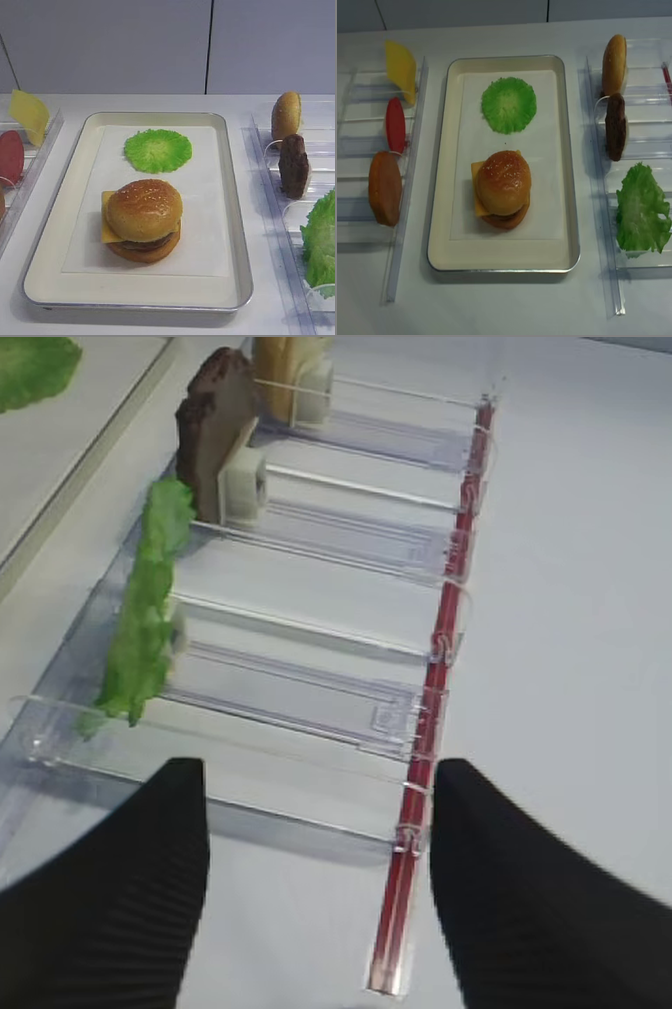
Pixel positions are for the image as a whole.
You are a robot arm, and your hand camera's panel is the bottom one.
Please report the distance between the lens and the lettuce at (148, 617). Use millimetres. 245
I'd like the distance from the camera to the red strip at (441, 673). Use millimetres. 354
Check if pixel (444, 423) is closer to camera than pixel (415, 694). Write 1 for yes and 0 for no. 0
